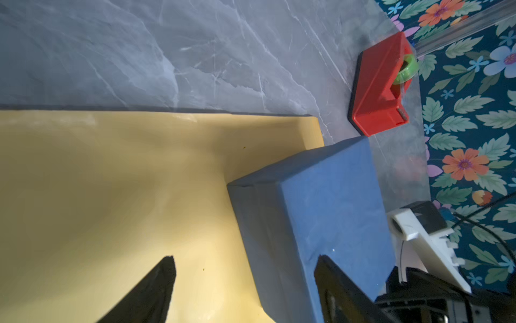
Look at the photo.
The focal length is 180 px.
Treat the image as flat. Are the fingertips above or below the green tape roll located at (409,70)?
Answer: The fingertips appear below the green tape roll located at (409,70) in the image.
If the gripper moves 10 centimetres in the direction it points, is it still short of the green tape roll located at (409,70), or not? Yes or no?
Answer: yes
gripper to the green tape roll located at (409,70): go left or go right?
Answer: From what I can see, right.
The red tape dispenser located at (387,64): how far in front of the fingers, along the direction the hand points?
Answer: The red tape dispenser located at (387,64): 10.4 inches.
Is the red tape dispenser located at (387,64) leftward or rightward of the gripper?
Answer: Confirmed: right.
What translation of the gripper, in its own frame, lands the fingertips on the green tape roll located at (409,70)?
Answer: Measured from the fingertips in the gripper's frame, the green tape roll located at (409,70) lies 10.2 inches to the right, 3.3 inches up and 9.9 inches forward.
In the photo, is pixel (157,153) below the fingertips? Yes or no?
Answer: No.
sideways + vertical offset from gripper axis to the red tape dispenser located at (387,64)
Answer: Move 9.1 inches to the right and 3.6 inches up.
